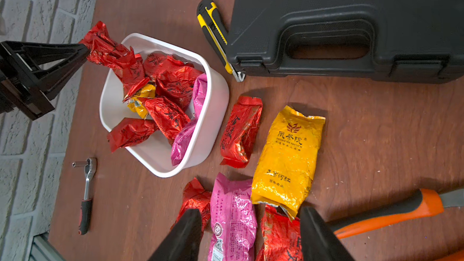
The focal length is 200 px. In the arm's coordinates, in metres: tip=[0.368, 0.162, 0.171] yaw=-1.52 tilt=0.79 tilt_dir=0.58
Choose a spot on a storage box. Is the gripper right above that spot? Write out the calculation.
Storage box: at (161, 169)
Spot straight below the gripper: (309, 182)
Offset right in the picture ≈ -0.195 m
Offset up in the picture ≈ 0.006 m
Picture right, in the arm's axes = (cos(yaw), sin(yaw)) = (cos(-1.52), sin(-1.52)) = (0.051, -0.999)
Picture up, in the arm's axes = (-sin(yaw), cos(yaw)) = (0.999, 0.051)
Move = offset right · picture right + offset up · picture up = -0.195 · (0.051, -0.999) + 0.006 · (0.999, 0.051) = (-0.004, 0.195) m
New position = tip + move = (0.368, 0.162) + (-0.004, 0.195) = (0.364, 0.357) m
Distance to move = √((-0.004)² + 0.195²) = 0.195 m
Lined up (within 0.02 m)? 0.195 ≥ 0.02, so no
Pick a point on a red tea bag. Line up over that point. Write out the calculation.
Red tea bag: at (107, 50)
Spot straight below the gripper: (309, 182)
Offset right in the picture ≈ -0.290 m
Offset up in the picture ≈ 0.172 m
Picture right, in the arm's axes = (cos(yaw), sin(yaw)) = (cos(-1.52), sin(-1.52)) = (0.051, -0.999)
Picture up, in the arm's axes = (-sin(yaw), cos(yaw)) = (0.999, 0.051)
Move = offset right · picture right + offset up · picture up = -0.290 · (0.051, -0.999) + 0.172 · (0.999, 0.051) = (0.157, 0.298) m
New position = tip + move = (0.368, 0.162) + (0.157, 0.298) = (0.525, 0.460) m
Distance to move = √(0.157² + 0.298²) = 0.337 m
Already lined up (within 0.02 m)? 0.337 ≥ 0.02, so no
